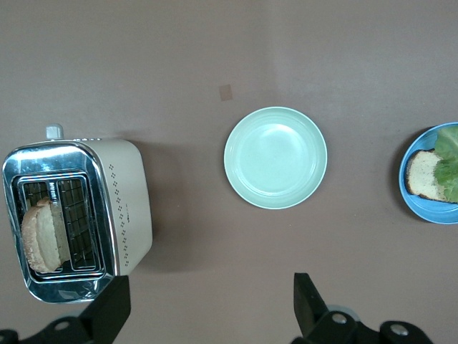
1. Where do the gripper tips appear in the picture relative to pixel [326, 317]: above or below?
above
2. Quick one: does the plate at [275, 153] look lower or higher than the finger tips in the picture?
higher
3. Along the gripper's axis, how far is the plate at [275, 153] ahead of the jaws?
approx. 39.4 cm
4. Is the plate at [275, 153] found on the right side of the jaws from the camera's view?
yes
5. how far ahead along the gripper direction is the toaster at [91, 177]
approx. 23.1 cm
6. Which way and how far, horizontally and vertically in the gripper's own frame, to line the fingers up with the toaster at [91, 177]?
left: 18.9 cm, up: 3.9 cm
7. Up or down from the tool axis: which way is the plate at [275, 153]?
up
